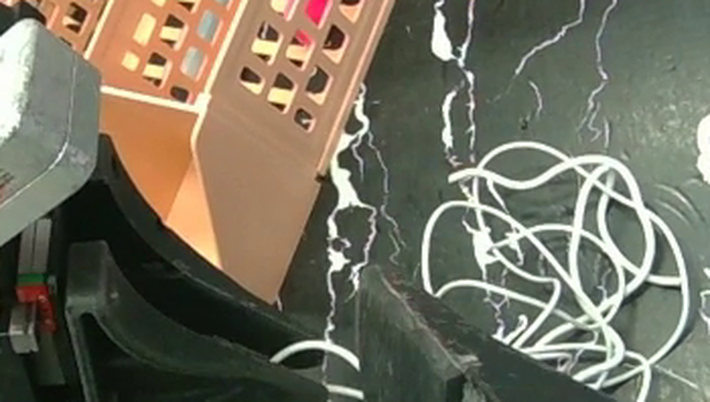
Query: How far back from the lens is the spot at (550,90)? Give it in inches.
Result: approximately 14.5 inches
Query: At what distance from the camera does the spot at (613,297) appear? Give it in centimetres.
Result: approximately 32.8 centimetres
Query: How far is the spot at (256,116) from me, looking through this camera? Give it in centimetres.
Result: approximately 36.2 centimetres
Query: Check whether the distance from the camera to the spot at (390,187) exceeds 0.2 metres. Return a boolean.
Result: true
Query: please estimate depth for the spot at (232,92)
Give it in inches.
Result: approximately 13.6 inches
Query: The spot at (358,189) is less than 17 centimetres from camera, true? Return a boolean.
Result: false
